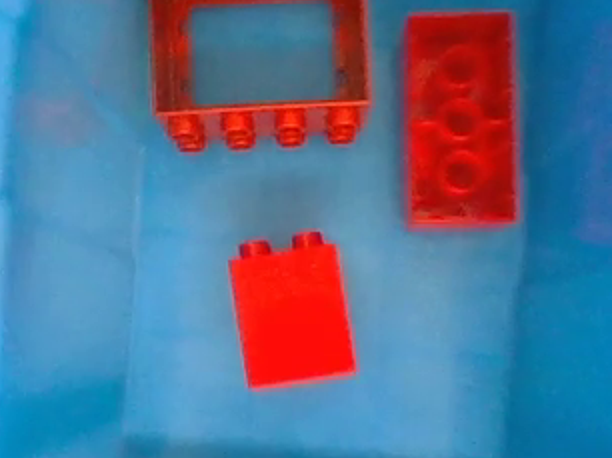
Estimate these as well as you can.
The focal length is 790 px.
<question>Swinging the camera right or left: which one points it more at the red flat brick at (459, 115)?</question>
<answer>right</answer>
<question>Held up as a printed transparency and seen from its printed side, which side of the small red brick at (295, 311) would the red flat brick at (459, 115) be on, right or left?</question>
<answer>right</answer>
